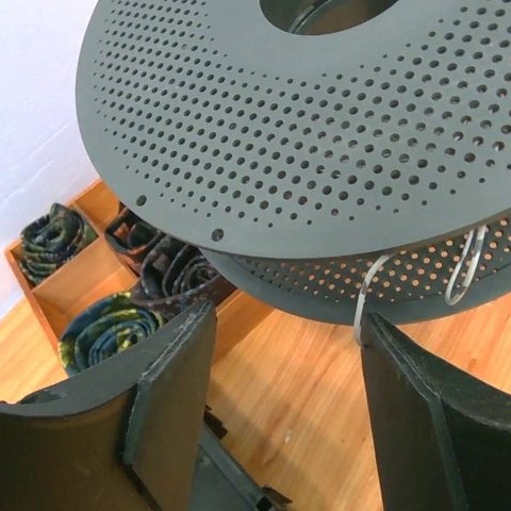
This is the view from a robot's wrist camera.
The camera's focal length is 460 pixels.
tool tip to the black perforated spool at [330, 148], distance please
(Unit: mm) No need to be exact. Leave out the unit.

59

Figure out the distance from the fingertips to the wooden tray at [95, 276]. (Unit: mm) No need to be exact. Leave out the unit.

379

